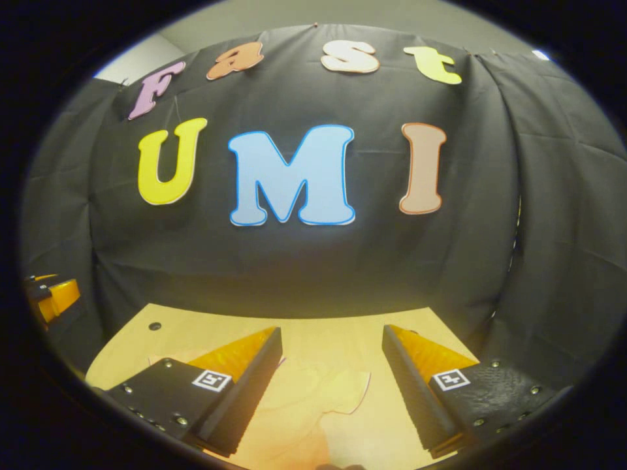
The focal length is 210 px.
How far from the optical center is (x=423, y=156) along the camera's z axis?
0.594 meters

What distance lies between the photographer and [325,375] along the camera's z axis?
40.9 centimetres

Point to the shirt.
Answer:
(306, 411)

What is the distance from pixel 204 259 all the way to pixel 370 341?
0.623 meters

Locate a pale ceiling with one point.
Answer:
[345, 19]

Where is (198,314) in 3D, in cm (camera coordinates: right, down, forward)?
(-45.4, 33.9, 67.1)

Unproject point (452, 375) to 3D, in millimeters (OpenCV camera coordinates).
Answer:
(59, 71, 57)

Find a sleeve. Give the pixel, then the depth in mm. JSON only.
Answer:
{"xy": [349, 395], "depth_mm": 332}

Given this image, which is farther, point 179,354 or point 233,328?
point 233,328

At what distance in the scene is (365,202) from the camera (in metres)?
0.634

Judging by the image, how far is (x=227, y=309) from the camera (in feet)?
2.275

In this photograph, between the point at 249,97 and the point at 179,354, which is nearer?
the point at 179,354

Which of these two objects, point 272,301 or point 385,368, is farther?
point 272,301

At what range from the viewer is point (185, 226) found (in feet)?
2.109

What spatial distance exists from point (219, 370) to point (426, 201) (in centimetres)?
71.7

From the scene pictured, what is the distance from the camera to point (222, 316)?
26.61 inches

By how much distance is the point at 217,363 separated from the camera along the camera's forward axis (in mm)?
84

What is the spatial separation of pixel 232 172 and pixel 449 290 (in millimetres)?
929

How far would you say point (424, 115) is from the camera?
0.571m

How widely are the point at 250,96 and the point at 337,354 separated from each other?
0.978 metres
